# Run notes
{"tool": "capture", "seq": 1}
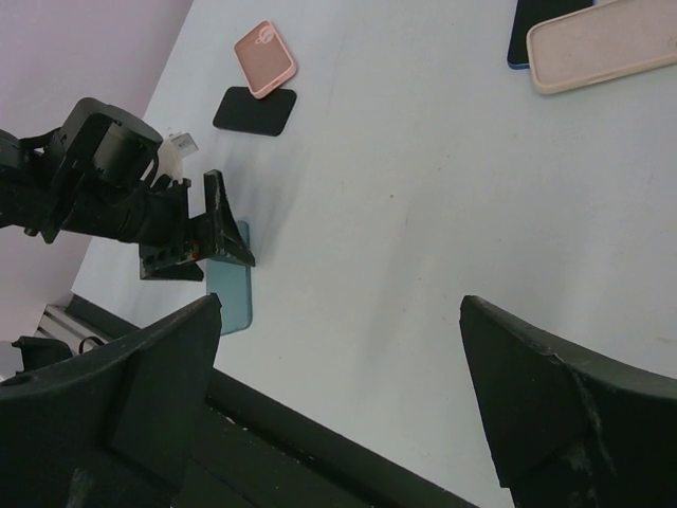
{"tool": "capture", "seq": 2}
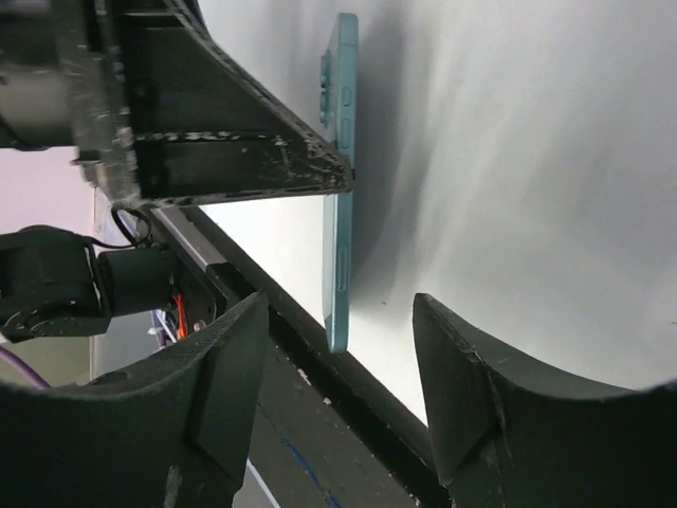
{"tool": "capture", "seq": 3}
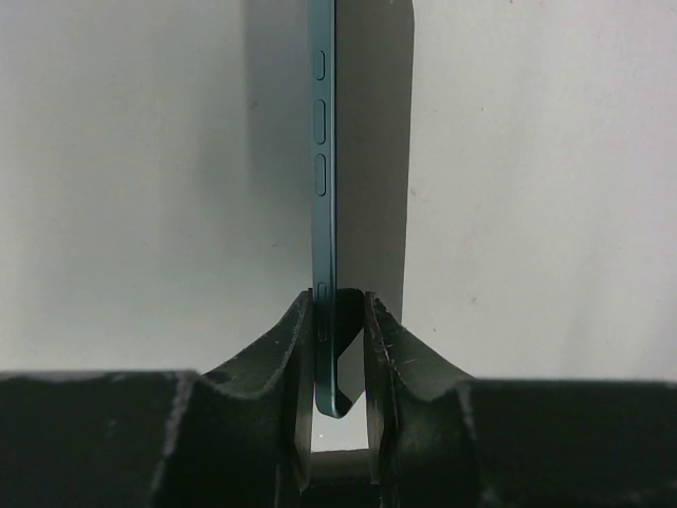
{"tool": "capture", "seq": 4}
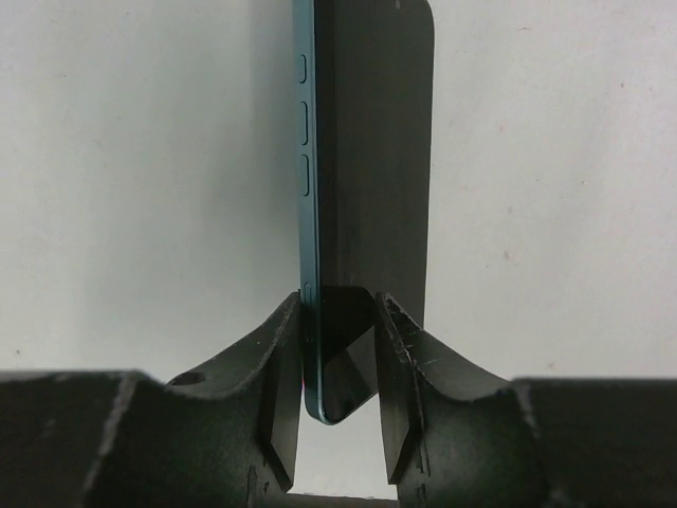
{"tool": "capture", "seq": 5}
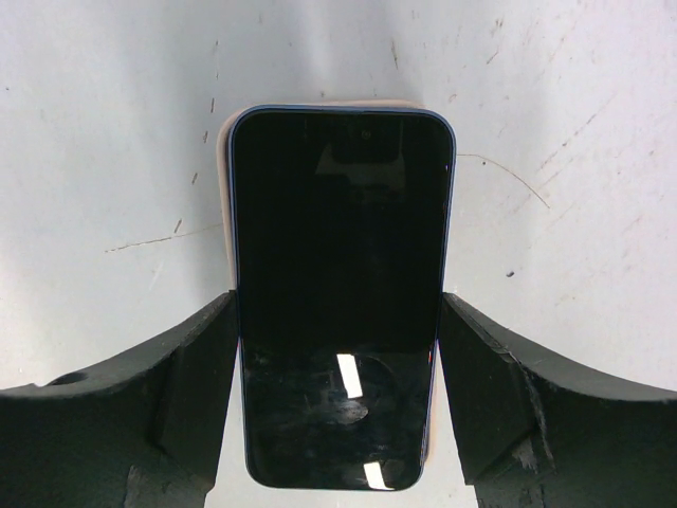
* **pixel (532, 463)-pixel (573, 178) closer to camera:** pixel (532, 463)
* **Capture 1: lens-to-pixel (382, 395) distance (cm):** 38.9
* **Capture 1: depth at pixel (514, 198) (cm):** 37.6
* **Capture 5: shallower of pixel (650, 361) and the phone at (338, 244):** phone at (338, 244)
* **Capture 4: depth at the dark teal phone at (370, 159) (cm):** 14.6
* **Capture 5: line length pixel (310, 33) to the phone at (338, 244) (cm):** 7.4
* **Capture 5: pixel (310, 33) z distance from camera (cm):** 14.2
